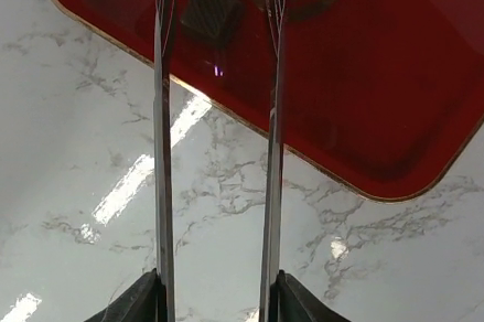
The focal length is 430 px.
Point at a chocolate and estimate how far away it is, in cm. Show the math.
Location: (211, 15)
Edge pixels: (188, 5), (235, 27)
Size in the image = sqrt((235 - 188)^2 + (27 - 5)^2) = 52 px
True size ≈ 2.6 cm
Distance = focal length * true size / size in the image = 430 * 2.6 / 52 = 21.5 cm
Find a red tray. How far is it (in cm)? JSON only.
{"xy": [402, 57], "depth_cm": 22.3}
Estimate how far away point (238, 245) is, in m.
0.26
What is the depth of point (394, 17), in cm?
22.0
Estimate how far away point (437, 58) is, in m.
0.22
